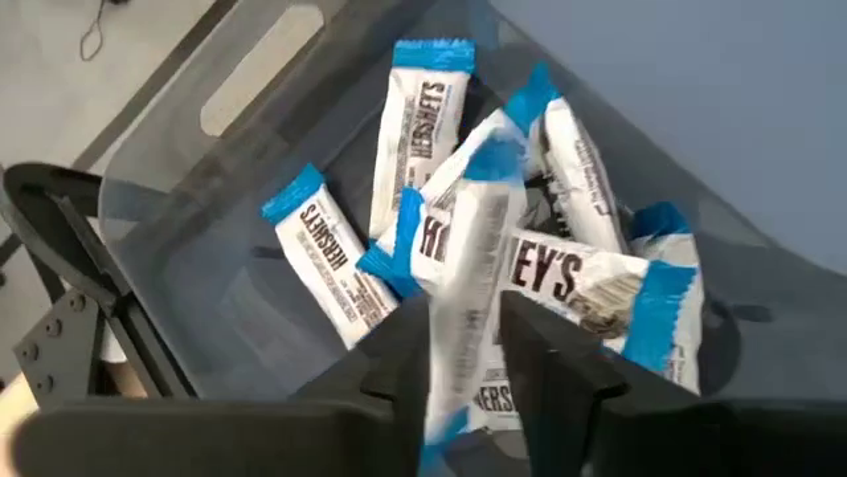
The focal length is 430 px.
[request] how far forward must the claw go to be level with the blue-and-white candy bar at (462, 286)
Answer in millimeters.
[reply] 16mm.
